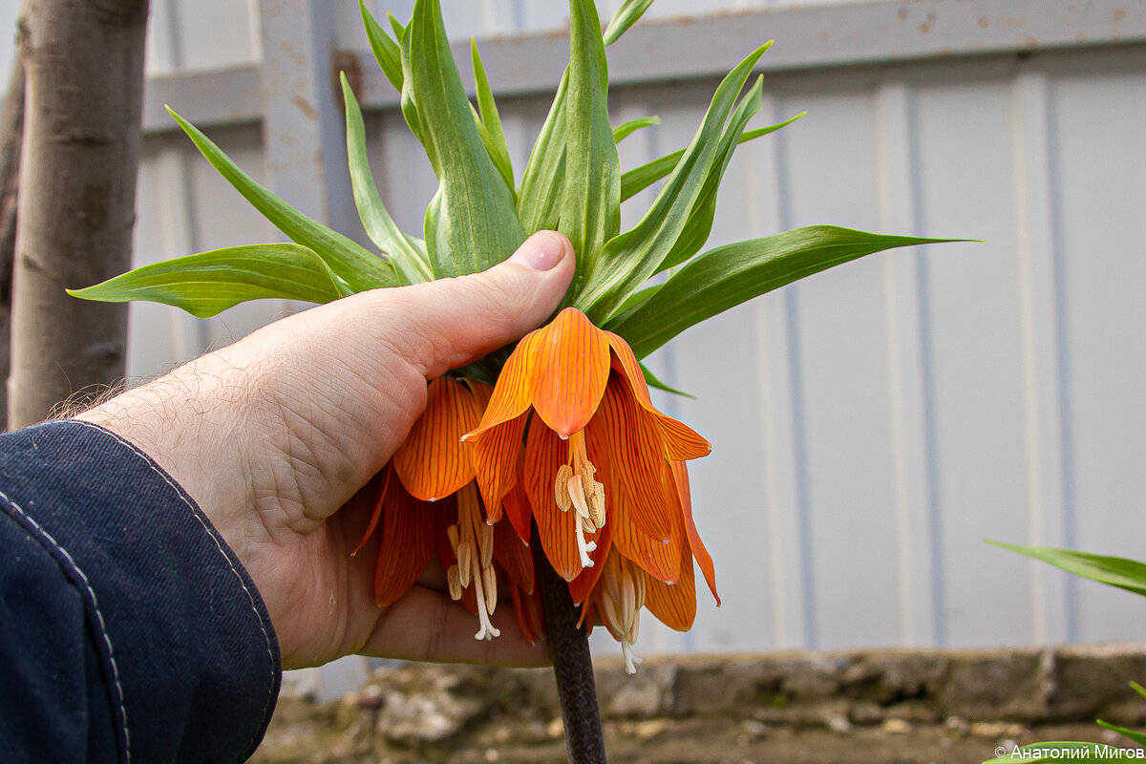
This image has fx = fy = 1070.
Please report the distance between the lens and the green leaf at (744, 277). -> 10.4 inches
